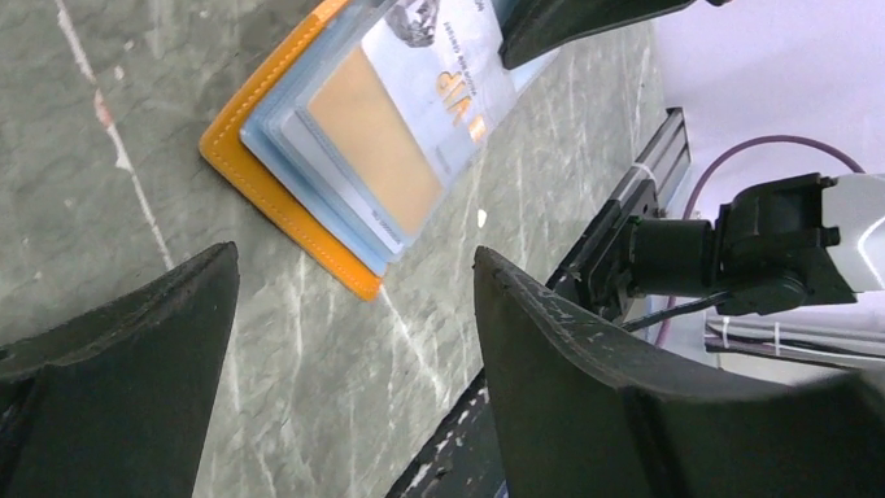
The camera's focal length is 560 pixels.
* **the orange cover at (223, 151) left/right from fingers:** 4 centimeters left
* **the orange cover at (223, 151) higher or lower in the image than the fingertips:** higher
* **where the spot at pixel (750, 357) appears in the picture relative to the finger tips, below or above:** below
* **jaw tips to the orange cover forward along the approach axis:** 4 centimeters
